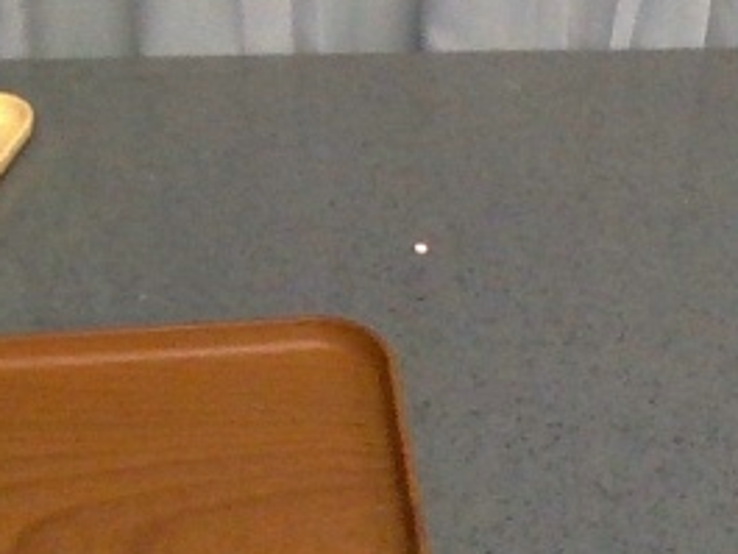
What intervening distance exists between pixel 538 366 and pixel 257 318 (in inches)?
4.91

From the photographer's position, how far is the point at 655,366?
1.545ft

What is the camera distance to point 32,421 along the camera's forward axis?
440 millimetres

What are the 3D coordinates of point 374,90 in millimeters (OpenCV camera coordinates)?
(3, -116, 682)

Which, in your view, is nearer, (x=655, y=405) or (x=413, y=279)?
(x=655, y=405)

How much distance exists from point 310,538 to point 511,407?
0.10 m

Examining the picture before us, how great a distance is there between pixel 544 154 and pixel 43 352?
295mm

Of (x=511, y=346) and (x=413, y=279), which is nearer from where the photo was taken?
(x=511, y=346)

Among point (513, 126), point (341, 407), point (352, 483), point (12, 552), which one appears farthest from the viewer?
point (513, 126)

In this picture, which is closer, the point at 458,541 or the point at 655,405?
the point at 458,541

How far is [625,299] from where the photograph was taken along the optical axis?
50.8cm

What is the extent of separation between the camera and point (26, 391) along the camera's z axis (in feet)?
1.49

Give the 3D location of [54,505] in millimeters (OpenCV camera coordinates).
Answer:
(-114, 83, 405)

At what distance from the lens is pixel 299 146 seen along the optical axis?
622 millimetres

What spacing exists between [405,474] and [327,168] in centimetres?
23.4

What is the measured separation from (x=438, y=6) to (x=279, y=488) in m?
0.38

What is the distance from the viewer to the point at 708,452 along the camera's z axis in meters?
0.43

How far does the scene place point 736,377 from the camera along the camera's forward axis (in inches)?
18.31

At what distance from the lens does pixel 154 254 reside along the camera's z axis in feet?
1.76

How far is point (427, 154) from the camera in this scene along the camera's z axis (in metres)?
0.62

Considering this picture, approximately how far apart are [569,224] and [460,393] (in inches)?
5.55

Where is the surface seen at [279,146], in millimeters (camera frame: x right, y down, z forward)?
(-50, -74, 622)

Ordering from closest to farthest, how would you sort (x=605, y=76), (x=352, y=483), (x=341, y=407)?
(x=352, y=483), (x=341, y=407), (x=605, y=76)
